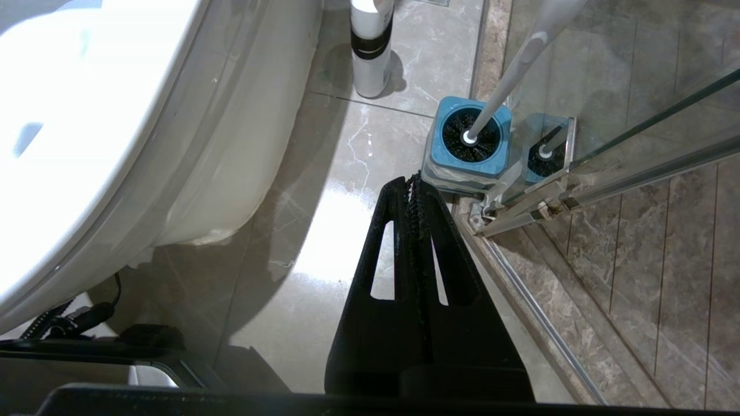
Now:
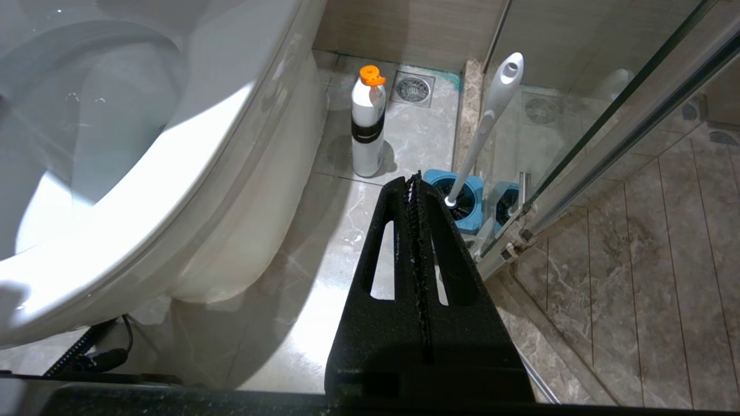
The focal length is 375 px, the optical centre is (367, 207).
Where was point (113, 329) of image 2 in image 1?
hidden
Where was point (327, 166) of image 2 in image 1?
[324, 84]
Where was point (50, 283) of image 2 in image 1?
out of view
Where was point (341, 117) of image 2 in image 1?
[339, 20]
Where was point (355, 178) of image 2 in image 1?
[357, 99]
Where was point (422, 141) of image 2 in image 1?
[437, 51]
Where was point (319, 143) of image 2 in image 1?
[314, 54]
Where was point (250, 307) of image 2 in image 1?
[244, 249]
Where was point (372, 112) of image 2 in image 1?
[376, 21]
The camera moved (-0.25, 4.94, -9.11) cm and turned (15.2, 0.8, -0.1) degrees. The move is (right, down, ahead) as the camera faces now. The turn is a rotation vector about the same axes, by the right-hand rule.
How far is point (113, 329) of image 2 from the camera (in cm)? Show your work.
Same point in image 1: hidden, so can't triangulate
Estimated depth ≈ 65.1 cm
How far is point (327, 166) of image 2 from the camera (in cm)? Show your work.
Same point in image 1: (324, 84)
Lens distortion: small
With the camera's turn undone = (324, 84) rotated by (-15.2, -0.8, 0.1) degrees = (321, 187)
Disparity in y = 187 - 166 = 21 px
Pixels from centre = 187 - 207 = -20 px
Depth = (focal length · move down - pixels from centre · move ahead) / disparity = (375 · 4.94 - (-20) · (-9.11)) / 21 = (1852.5 - 182.2) / 21 = 1670.3 / 21 = 79.5 cm
